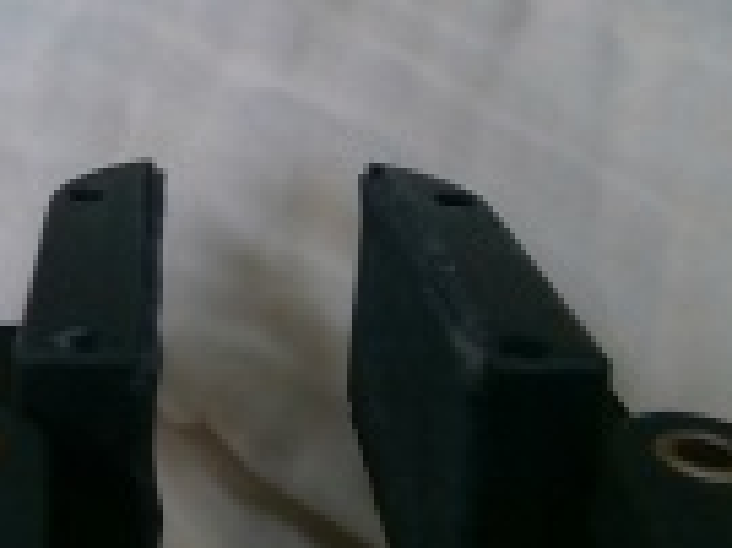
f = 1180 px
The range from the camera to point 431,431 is 80 millimeters.
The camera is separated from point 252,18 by 130 millimeters.
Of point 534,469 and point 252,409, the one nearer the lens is point 534,469.
